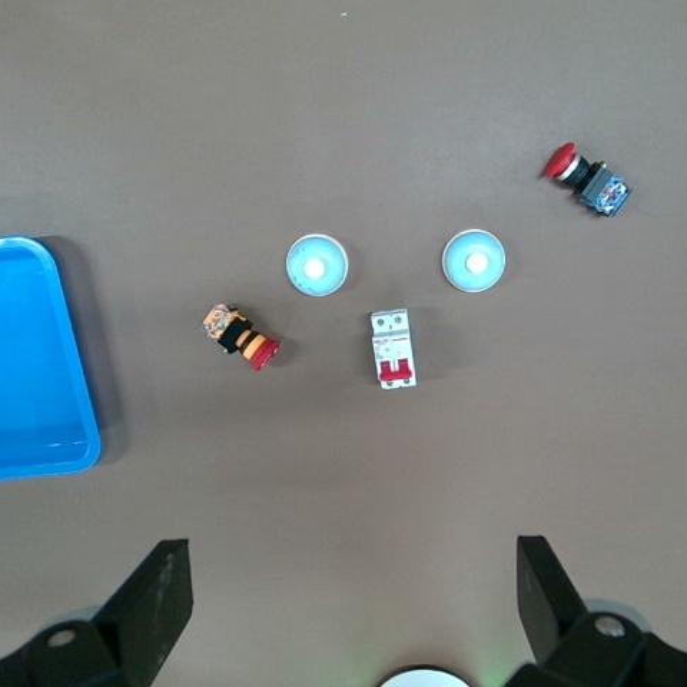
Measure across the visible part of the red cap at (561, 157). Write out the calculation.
Physical span ≈ 3.7 cm
Opposite edges: (548, 176), (573, 143)
Span in the image = √((573 - 548)² + (176 - 143)²) = 41 px
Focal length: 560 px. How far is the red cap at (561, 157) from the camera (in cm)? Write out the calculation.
Depth = focal length · physical span / span in the image = 560 · 3.7 / 41 = 50.5 cm
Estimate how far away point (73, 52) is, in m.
0.544
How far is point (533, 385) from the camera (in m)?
0.608
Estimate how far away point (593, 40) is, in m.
0.523
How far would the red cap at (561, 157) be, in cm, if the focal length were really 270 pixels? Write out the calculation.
Depth = focal length · physical span / span in the image = 270 · 3.7 / 41 = 24.4 cm
